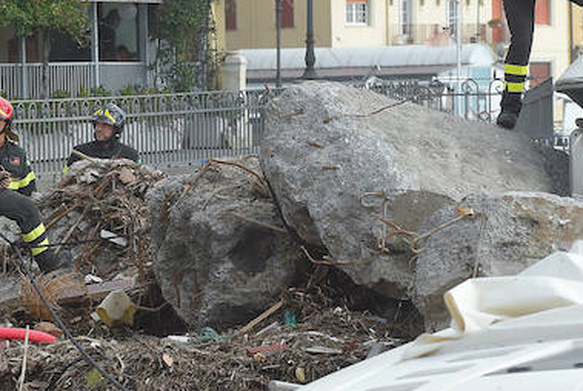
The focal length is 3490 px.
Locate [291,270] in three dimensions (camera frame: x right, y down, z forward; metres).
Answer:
(0.00, 0.42, 19.72)

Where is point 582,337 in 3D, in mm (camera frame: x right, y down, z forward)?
(757, 371, 9123)

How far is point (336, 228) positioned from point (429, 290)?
1534mm

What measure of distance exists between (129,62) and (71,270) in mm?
43221

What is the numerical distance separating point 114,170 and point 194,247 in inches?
193

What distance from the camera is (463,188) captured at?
18215mm

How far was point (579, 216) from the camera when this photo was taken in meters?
16.4

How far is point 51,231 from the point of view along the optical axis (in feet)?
82.3

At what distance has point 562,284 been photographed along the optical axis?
991 cm

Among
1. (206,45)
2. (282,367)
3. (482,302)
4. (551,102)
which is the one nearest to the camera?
(482,302)

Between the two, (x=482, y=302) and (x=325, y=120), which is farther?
(x=325, y=120)

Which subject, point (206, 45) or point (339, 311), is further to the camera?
point (206, 45)

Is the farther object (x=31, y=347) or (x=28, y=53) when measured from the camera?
(x=28, y=53)

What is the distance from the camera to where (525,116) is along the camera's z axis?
2296cm

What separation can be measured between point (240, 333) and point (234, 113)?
25980 mm

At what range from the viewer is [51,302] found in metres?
21.5

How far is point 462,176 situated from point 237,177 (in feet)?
8.01

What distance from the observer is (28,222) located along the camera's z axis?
22.9 m

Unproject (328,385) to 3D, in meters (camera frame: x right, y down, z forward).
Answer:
(0.09, 0.47, 8.73)

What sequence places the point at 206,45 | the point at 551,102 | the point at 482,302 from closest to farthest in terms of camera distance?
the point at 482,302 → the point at 551,102 → the point at 206,45

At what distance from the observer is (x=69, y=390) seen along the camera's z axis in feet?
57.8

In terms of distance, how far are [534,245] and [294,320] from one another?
312cm

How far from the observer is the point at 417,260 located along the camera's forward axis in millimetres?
17198
